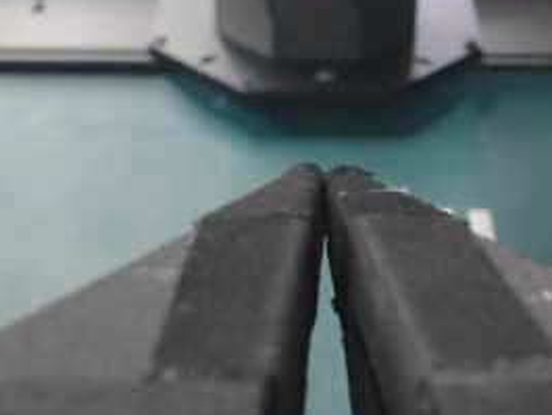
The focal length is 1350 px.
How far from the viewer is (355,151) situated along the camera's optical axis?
687 millimetres

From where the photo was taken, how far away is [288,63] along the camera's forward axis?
73.4 cm

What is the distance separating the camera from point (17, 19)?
0.83 m

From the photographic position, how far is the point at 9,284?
0.59 metres

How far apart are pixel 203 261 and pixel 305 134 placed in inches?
23.06

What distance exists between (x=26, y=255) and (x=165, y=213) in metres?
0.07

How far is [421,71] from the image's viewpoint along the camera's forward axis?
72.9cm

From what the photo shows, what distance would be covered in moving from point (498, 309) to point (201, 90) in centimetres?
64.4

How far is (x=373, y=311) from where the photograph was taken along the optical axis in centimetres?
11.5

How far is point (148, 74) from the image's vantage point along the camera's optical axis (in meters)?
0.76

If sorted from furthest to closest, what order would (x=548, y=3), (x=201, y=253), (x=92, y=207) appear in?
(x=548, y=3) > (x=92, y=207) > (x=201, y=253)

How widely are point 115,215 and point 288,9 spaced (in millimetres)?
153

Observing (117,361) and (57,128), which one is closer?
(117,361)

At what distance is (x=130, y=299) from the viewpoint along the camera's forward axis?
11.0 centimetres

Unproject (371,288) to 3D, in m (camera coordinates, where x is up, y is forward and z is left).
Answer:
(-0.007, 0.118, -0.008)

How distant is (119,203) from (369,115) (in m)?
0.15

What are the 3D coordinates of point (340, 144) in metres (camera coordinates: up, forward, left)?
(0.032, 0.691, -0.033)

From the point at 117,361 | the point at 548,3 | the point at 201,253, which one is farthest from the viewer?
the point at 548,3

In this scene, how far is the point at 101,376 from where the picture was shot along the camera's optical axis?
0.10 meters

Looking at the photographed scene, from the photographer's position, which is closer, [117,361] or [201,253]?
[117,361]

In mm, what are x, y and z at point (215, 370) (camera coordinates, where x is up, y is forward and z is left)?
(-12, 97, 4)

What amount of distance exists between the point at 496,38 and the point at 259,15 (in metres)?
0.16

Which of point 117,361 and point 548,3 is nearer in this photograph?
point 117,361
